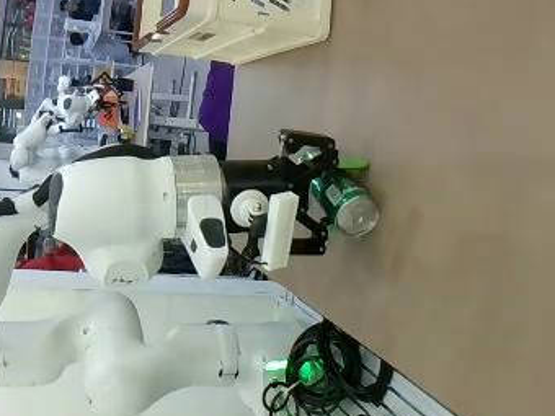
Query: Is the can @ (343, 204) farther from the camera than pixel (87, 36)? Return JSON.
Result: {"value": false}
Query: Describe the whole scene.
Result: The picture looks turned on its side and shows a robot arm reaching over a brown surface, with its black gripper around a green container. Part of another robot arm is nearby, beside a bundle of cables. Behind them is a busy indoor space with more equipment and some people.
Query: 2 metres — is pixel (235, 362) closer than that to the camera? Return JSON.
Result: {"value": true}
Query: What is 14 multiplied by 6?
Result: 14 multiplied by 6 is 84.
Query: Tell me the distance from the camera to pixel (224, 82). I need it in m. Return JSON.
Result: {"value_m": 1.63}
Query: Guess how far pixel (67, 35) is from the lens. I need it in m. Return JSON.
Result: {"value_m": 5.57}
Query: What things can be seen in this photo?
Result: There are robot arms, a gripper, a green drink container, a cream plastic bin, coiled black cables, a hanging cloth and a brown tabletop.
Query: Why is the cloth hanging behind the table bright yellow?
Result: It's purple, not yellow.
